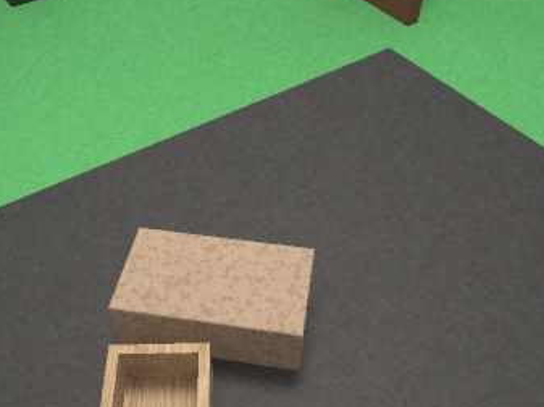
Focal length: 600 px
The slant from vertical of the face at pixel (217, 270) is 90°.
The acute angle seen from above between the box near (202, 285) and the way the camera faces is 83°.
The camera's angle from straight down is 46°.
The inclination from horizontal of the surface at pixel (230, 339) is 90°.
